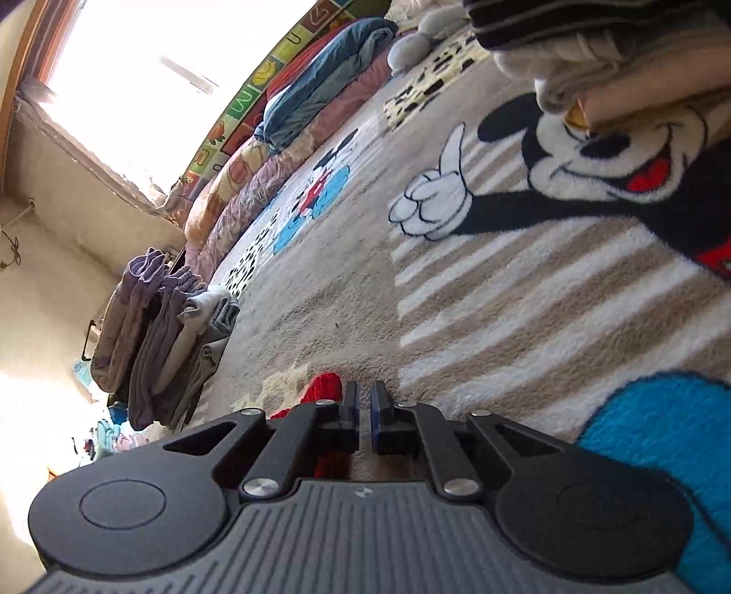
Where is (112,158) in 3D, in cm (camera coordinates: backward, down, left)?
(-129.1, -78.0, 129.6)

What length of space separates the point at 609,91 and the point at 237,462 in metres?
0.198

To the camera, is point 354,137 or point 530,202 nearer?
point 530,202

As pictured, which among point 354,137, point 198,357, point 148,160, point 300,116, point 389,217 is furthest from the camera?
point 148,160

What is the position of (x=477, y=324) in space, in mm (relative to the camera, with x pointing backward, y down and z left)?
(-133, 6, -47)

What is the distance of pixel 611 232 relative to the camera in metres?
0.099

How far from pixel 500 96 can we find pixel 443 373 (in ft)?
0.744

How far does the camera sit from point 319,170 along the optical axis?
0.658 metres

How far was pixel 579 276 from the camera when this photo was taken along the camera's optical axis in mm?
104

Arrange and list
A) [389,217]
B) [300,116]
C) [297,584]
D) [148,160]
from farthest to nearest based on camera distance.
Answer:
[148,160] > [300,116] > [389,217] > [297,584]

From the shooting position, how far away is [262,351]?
0.310 m

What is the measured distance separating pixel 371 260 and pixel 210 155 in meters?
1.536

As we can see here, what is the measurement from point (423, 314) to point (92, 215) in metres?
2.352

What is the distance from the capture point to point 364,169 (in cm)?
37.9

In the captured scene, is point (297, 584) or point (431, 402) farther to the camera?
point (431, 402)

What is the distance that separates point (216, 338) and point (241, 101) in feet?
4.190

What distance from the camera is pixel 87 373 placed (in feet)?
4.705

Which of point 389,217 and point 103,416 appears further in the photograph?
point 103,416

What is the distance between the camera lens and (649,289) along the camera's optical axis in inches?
3.10

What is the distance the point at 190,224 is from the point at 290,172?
607 millimetres

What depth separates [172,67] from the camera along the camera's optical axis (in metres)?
1.156

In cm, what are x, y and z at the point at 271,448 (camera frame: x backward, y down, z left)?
(-7.1, 3.2, 2.0)

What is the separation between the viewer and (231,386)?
33.4cm
